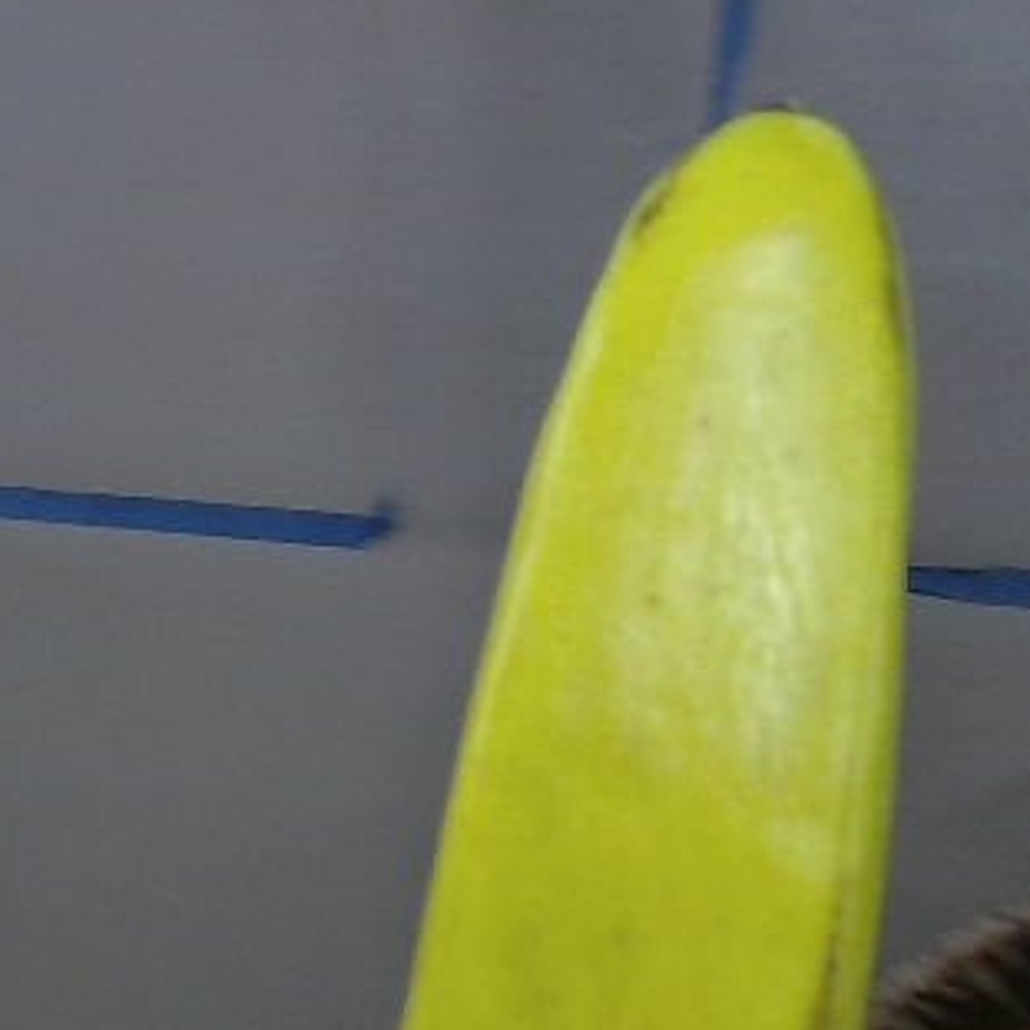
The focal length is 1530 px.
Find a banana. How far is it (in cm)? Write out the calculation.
Position in the image: (644, 962)
Edge pixels: (463, 741), (888, 810)
Span in the image = √((888 - 463)² + (810 - 741)²) = 431 px
Physical span ≈ 3.9 cm
Distance = focal length · physical span / span in the image = 1530 · 3.9 / 431 = 13.8 cm
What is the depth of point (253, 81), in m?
0.465
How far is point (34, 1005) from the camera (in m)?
0.462
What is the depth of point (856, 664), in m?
0.136
